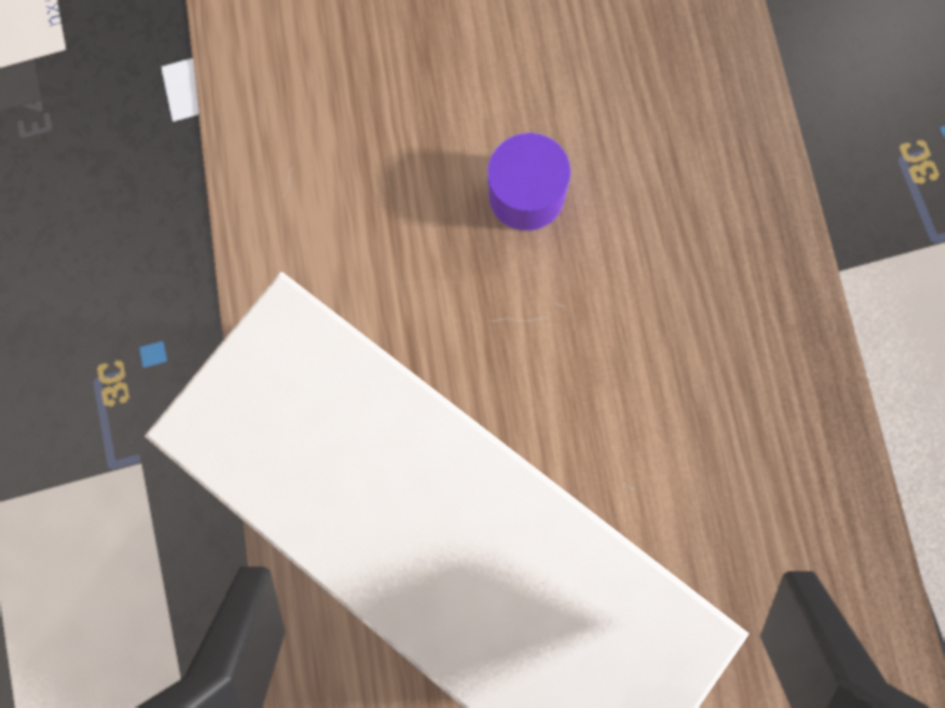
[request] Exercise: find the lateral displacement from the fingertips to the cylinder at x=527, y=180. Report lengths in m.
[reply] Right by 0.009 meters
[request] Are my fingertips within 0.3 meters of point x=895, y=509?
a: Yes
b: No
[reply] a
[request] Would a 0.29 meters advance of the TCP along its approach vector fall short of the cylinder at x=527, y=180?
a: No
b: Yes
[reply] a
